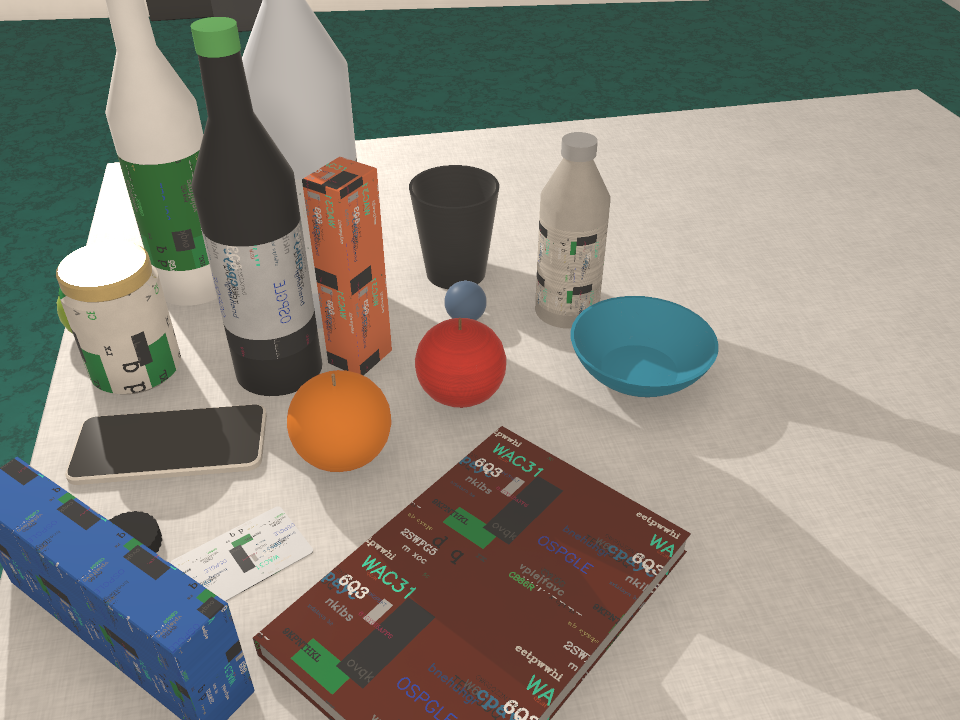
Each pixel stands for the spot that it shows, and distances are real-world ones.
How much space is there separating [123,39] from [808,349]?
0.646 m

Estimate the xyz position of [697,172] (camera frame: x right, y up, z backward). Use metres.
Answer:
(0.264, 0.227, -1.064)

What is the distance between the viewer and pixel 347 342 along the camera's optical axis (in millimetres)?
751

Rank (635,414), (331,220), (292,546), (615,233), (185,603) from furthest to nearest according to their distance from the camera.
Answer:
(615,233) > (635,414) > (331,220) > (292,546) > (185,603)

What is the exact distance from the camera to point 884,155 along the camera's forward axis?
1.098 meters

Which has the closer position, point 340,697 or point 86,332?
point 340,697

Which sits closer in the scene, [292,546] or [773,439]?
[292,546]

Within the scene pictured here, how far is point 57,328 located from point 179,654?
1.713m

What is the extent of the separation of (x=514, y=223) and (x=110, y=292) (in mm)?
446

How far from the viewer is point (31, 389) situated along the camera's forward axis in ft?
5.930

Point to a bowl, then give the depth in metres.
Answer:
(643, 345), 0.797 metres

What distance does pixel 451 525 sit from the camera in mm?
615

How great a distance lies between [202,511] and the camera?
652mm

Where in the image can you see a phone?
[168, 444]

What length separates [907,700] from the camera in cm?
53.6

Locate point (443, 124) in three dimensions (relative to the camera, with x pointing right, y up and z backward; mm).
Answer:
(-116, 749, -2788)

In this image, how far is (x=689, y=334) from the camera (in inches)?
30.68

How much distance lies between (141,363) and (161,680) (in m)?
0.309

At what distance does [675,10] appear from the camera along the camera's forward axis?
3.637m
